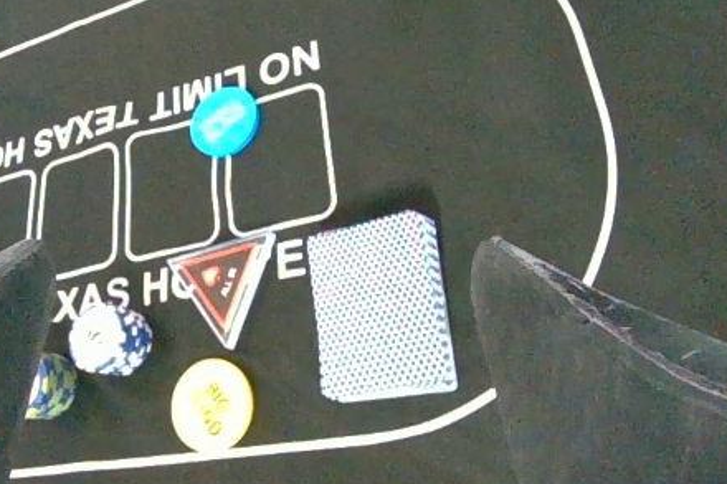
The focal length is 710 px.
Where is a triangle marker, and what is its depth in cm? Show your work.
Location: (218, 270)
Edge pixels: (220, 244), (242, 327)
Size in pixels = √((242 − 220)² + (327 − 244)²) = 86 px
Physical size ≈ 5.1 cm
Depth = focal length × physical size ÷ size in pixels = 710 × 5.1 ÷ 86 = 42.1 cm
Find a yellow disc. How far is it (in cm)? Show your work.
Location: (210, 403)
Edge pixels: (212, 359), (212, 450)
Size in pixels = 450 − 359 = 91 px
Physical size ≈ 4.9 cm
Depth = focal length × physical size ÷ size in pixels = 710 × 4.9 ÷ 91 = 38.2 cm
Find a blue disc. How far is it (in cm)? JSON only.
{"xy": [228, 113], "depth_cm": 47.4}
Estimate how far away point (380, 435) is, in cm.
35.8
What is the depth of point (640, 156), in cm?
35.3
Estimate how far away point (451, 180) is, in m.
0.392
